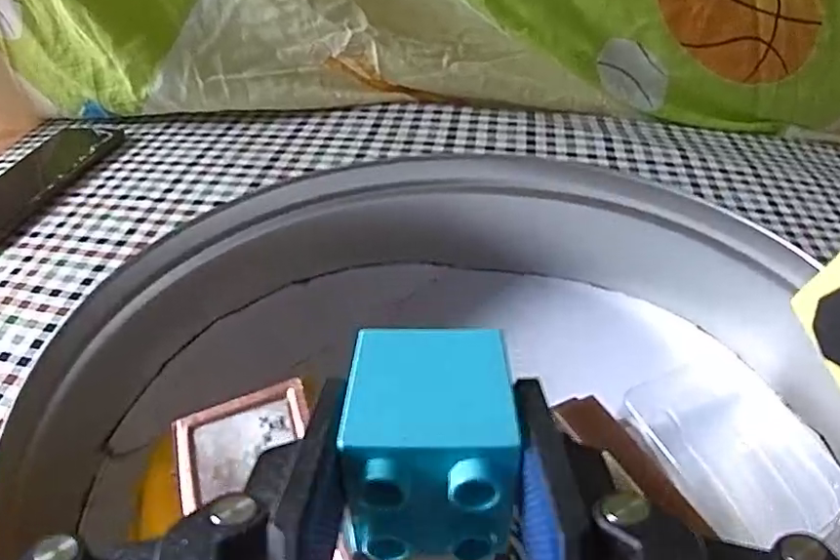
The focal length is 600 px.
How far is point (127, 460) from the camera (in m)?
0.17
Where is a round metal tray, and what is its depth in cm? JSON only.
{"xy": [271, 255], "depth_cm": 22.8}
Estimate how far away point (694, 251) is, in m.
0.22
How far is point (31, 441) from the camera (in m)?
0.13
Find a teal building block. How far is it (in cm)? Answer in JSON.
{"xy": [426, 410], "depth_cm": 10.5}
